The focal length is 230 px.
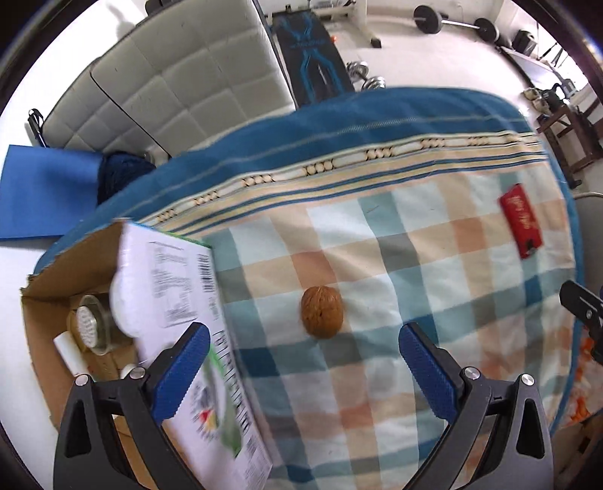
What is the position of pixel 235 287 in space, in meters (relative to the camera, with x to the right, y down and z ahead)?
(-0.057, 0.026, 0.193)

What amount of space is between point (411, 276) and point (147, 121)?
25.43 inches

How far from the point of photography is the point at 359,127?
0.573 ft

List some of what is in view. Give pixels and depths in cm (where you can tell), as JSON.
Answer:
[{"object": "glass jar", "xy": [90, 328]}, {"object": "white tube", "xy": [69, 354]}, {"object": "red pack", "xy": [522, 221]}, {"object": "white lid", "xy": [122, 302], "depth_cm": 8.4}, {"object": "box", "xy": [56, 298]}, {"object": "checked cloth", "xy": [414, 241], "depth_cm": 17.1}]

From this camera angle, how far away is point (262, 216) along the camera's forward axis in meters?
0.19

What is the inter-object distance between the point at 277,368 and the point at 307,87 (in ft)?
3.71

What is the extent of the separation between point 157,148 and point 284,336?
0.74 metres

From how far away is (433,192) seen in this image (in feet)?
0.55

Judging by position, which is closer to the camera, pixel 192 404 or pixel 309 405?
pixel 192 404

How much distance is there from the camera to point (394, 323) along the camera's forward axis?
171mm

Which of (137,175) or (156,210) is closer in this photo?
(156,210)

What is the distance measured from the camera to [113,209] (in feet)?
0.73

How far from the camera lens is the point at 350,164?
6.99 inches

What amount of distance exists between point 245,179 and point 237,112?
469 millimetres

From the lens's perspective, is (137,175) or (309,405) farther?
(137,175)

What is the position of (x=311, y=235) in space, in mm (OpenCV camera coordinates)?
(7, -16, 182)

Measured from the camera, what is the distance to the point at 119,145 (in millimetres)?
524

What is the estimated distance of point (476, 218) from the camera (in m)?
0.16
